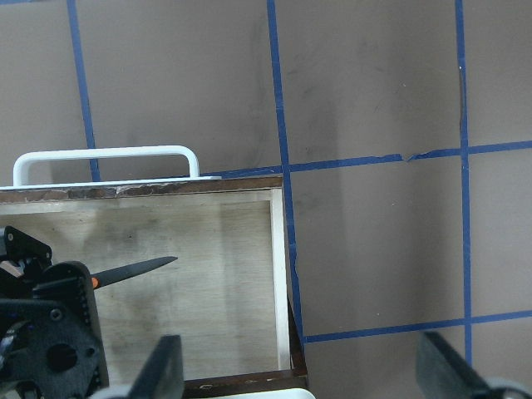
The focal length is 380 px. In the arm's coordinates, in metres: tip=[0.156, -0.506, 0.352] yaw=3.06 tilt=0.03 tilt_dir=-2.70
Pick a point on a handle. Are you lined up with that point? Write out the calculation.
Handle: pixel (21, 168)
Going straight down, the gripper lands at: (275, 245)
Offset right in the picture ≈ -0.230 m
Offset up in the picture ≈ 0.075 m
Picture right, in the arm's axes = (cos(yaw), sin(yaw)) = (cos(3.06), sin(3.06)) = (-0.997, 0.082)
Picture up, in the arm's axes = (-sin(yaw), cos(yaw)) = (-0.082, -0.997)
Move = offset right × picture right + offset up × picture up = -0.230 × (-0.997, 0.082) + 0.075 × (-0.082, -0.997) = (0.223, -0.094) m
Goal = tip + move = (0.156, -0.506) + (0.223, -0.094) = (0.379, -0.600) m
Length of the move = √(0.223² + (-0.094)²) = 0.242 m
Lined up (within 0.02 m)? 0.242 ≥ 0.02, so no
